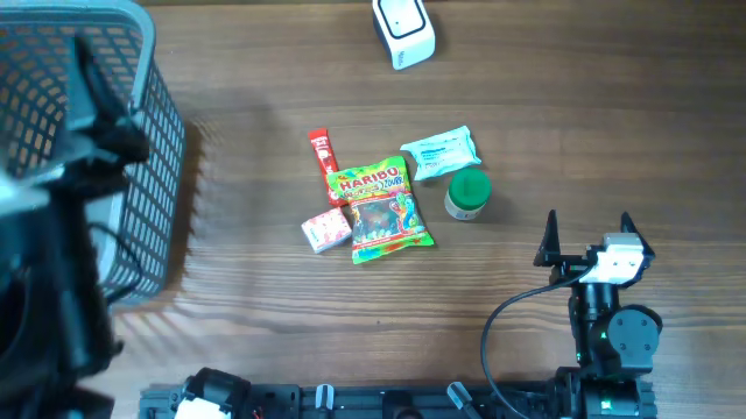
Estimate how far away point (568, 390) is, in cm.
64.7
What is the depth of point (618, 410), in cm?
62.3
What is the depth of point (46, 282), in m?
0.32
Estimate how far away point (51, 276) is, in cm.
31.7
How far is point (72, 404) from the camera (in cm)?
31.8
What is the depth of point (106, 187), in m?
0.35
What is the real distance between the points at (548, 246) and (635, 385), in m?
0.20
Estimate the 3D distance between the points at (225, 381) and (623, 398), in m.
0.50
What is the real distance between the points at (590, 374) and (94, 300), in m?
0.55
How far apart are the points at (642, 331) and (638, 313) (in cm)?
1.9
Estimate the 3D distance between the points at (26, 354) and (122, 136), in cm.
13.9
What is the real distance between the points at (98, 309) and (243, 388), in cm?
40.4
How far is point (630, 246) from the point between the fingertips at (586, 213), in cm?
7.3
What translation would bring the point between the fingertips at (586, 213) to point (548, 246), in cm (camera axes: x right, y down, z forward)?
-6.9, 4.3, -4.5
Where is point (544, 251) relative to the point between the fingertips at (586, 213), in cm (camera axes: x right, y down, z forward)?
-7.5, 5.0, -4.9
